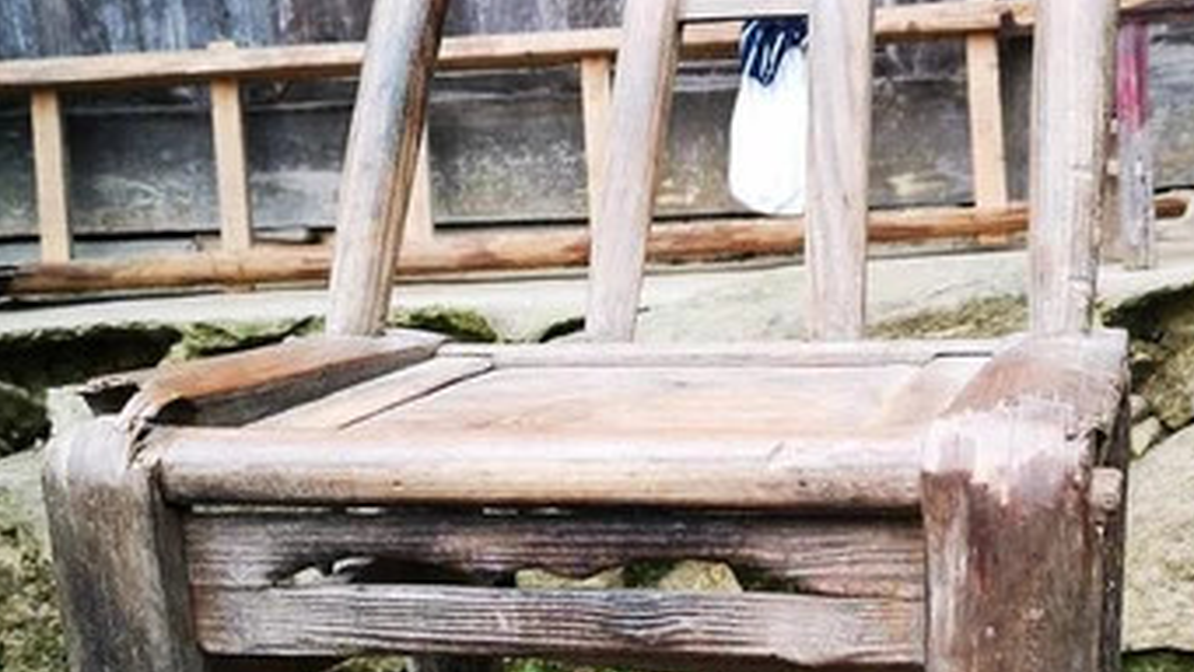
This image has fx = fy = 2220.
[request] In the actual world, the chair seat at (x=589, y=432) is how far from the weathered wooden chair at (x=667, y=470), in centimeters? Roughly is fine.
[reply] 6 centimeters
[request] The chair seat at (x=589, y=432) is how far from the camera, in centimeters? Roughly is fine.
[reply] 93 centimeters
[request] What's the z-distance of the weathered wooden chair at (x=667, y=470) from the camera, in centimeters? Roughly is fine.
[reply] 88 centimeters
